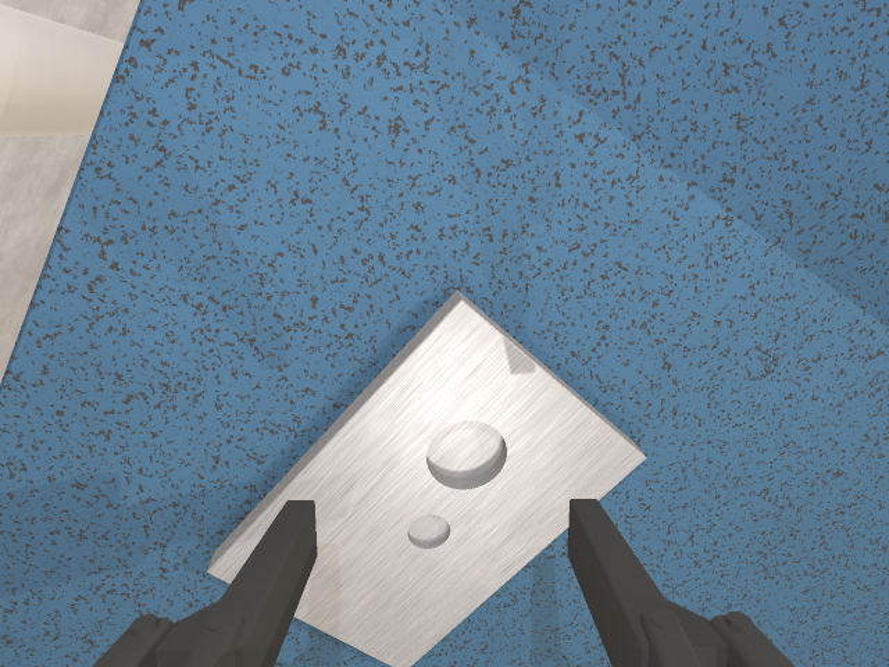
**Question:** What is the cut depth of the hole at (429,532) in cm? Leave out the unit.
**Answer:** 0.4

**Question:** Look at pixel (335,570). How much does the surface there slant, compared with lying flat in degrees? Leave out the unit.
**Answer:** 0

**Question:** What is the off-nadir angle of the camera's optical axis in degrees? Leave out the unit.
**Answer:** 23

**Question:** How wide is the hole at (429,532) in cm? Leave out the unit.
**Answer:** 1.9

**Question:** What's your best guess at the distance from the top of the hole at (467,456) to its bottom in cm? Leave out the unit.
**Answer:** 0.8

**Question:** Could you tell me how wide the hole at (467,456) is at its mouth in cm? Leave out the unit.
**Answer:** 3.3

